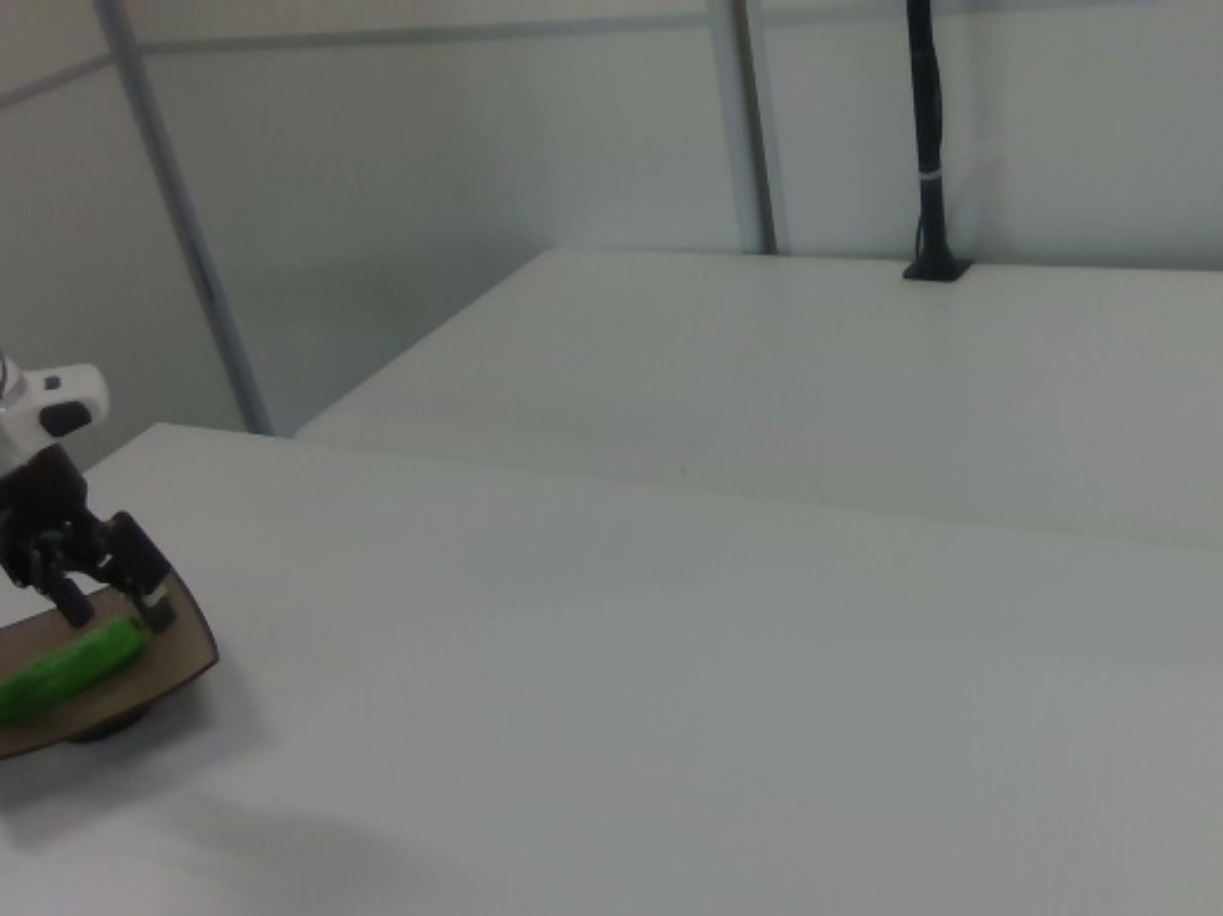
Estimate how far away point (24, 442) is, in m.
1.014
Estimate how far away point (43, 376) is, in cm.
104.6
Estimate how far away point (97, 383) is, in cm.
104.2
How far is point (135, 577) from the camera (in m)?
1.076
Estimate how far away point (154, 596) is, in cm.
111.1
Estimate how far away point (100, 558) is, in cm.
109.6
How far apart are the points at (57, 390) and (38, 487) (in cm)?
7.3
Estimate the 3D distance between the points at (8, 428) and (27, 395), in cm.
2.9
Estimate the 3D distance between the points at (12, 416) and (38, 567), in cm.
15.1
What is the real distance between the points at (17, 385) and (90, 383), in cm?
4.7
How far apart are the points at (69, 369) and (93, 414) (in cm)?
5.3
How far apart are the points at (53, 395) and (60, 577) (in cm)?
19.1
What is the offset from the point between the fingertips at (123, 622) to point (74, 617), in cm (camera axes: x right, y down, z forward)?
-4.4, -0.3, 0.9
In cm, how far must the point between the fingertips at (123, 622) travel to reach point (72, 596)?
5.0
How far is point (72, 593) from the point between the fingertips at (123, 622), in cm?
5.0
